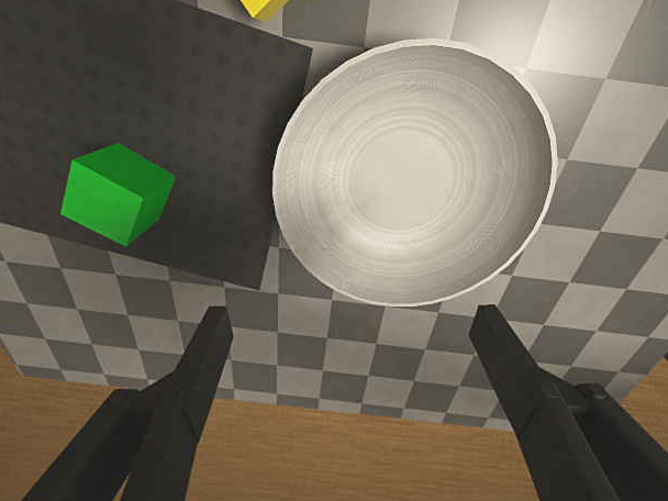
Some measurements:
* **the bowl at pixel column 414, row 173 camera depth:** 9.5 inches
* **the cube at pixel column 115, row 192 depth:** 8.6 inches
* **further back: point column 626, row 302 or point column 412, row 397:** point column 412, row 397
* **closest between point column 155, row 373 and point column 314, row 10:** point column 314, row 10
